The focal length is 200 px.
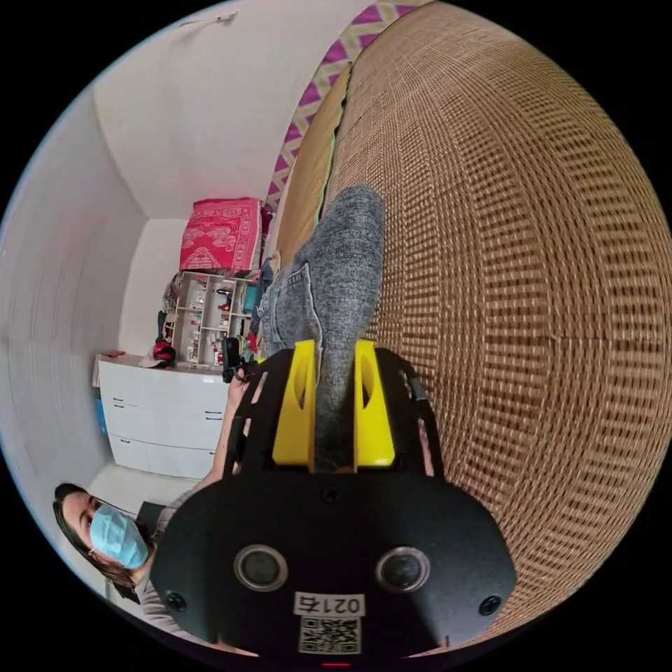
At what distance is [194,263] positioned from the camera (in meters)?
2.329

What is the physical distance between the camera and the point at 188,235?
2.236m

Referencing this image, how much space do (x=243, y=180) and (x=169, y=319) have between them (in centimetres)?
232.8

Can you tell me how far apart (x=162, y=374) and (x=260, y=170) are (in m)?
2.925

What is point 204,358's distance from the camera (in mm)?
2909

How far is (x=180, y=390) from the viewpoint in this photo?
2.090 m

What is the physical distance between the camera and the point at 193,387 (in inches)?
87.31

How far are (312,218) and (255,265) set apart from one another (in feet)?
8.478

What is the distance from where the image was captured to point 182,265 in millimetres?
2270

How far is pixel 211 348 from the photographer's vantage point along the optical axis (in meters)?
2.961

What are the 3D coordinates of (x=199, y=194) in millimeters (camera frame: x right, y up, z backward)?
(-2104, 2234, -2045)

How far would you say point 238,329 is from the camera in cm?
307.6

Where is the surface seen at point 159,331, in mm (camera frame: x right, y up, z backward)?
(-2906, 190, -2441)

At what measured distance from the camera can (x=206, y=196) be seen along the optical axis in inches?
83.95

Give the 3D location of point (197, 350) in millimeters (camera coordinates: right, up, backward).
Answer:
(-2274, -113, -2729)
